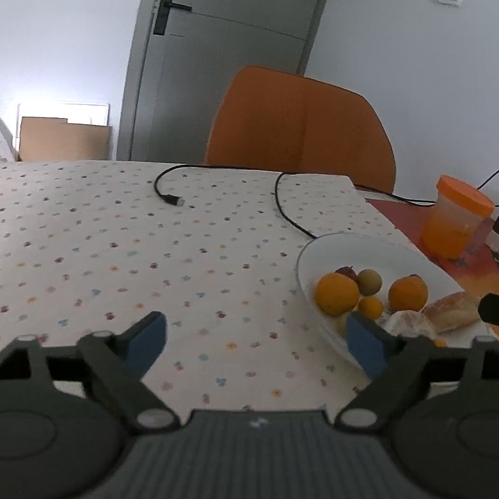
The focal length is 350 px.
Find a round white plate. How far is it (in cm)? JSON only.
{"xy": [330, 252], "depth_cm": 34.9}
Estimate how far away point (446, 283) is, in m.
0.350
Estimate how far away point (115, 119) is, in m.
1.513
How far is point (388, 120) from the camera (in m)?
1.198
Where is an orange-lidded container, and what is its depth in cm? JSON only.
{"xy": [460, 210], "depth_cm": 45.5}
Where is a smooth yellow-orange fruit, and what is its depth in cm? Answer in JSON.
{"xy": [337, 294], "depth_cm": 29.0}
